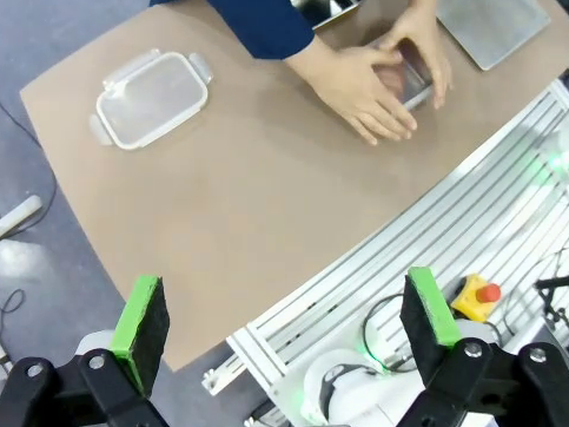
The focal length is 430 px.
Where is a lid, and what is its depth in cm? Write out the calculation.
Position in the image: (158, 90)
Edge pixels: (104, 126), (193, 67)
Span in the image = √((193 - 104)² + (126 - 67)²) = 107 px
True span ≈ 19.3 cm
Distance = focal length · true span / span in the image = 430 · 19.3 / 107 = 77.6 cm
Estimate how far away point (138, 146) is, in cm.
70.1
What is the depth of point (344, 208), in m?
0.709
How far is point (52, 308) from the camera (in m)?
1.415
